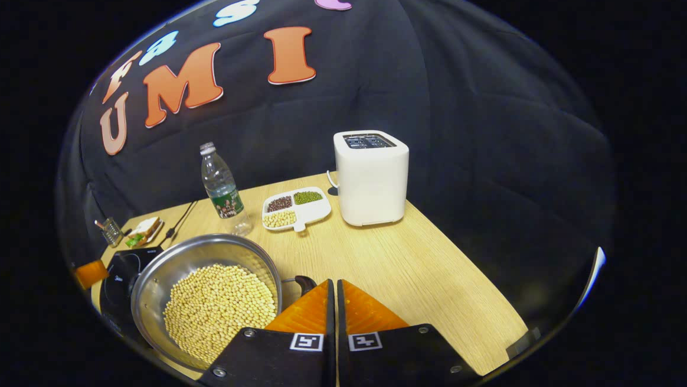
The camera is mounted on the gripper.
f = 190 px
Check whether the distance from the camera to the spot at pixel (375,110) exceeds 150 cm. no
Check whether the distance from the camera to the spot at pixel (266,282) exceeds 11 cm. yes
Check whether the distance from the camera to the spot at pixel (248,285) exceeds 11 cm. yes
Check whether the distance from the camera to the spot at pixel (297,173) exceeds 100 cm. no
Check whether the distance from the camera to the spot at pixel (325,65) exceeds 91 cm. no
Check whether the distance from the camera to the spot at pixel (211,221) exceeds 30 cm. yes
